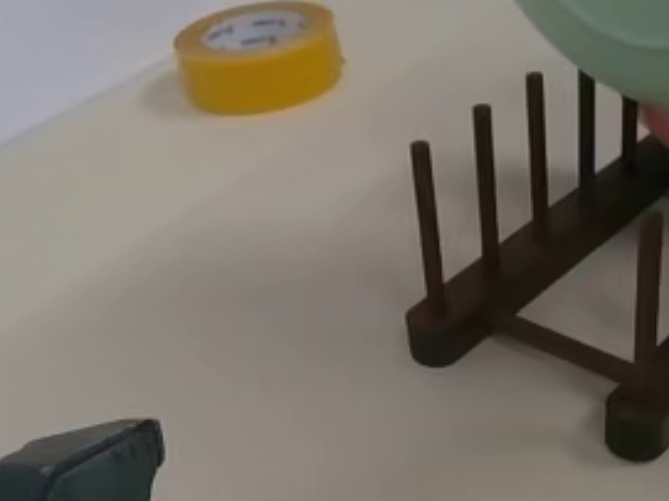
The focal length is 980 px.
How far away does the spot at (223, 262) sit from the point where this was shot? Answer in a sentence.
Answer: The spot at (223, 262) is at a depth of 18.7 in.
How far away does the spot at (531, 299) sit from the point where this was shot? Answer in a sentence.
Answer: The spot at (531, 299) is at a depth of 16.1 in.
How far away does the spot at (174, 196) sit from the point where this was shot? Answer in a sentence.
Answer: The spot at (174, 196) is at a depth of 21.5 in.
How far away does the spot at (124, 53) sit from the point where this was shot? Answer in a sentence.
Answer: The spot at (124, 53) is at a depth of 27.7 in.
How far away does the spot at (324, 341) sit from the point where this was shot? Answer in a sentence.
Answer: The spot at (324, 341) is at a depth of 16.1 in.
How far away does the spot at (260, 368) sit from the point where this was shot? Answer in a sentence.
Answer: The spot at (260, 368) is at a depth of 15.7 in.
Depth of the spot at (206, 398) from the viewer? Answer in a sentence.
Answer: The distance between the lens and the spot at (206, 398) is 15.2 in.
